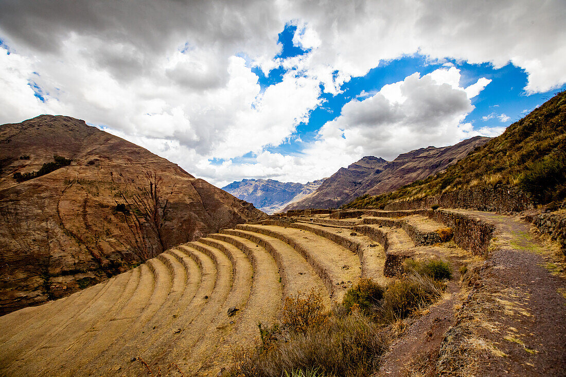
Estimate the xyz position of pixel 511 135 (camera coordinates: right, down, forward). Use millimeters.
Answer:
(18405, -4316, 16500)

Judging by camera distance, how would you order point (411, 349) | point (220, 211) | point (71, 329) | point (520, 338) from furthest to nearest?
point (220, 211)
point (71, 329)
point (411, 349)
point (520, 338)

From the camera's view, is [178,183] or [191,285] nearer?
[191,285]

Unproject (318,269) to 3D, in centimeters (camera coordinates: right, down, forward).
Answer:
(197, 455, 1144)

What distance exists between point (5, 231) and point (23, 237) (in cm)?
229

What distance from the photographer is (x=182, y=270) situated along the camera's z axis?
21312 mm

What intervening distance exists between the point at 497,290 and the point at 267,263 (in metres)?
13.1

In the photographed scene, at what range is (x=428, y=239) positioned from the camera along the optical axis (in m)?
8.65

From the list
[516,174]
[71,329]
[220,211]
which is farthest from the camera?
[220,211]

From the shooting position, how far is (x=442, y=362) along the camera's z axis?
108 inches

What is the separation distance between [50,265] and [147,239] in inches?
581

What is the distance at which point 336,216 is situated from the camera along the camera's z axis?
94.7ft

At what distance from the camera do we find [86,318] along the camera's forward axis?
15.6 metres

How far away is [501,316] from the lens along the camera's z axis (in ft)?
9.87

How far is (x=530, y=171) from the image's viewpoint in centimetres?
759

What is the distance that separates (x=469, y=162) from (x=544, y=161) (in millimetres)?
15589

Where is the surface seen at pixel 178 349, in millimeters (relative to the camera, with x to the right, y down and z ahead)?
(-4527, 6962, 8844)

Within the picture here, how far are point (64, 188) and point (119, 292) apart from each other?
1366 inches

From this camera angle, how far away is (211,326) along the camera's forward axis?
955 cm

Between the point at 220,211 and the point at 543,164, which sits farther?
the point at 220,211

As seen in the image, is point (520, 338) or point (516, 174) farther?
point (516, 174)

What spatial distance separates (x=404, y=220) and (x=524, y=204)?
19.3 ft

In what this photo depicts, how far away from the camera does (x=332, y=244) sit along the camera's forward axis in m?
16.0
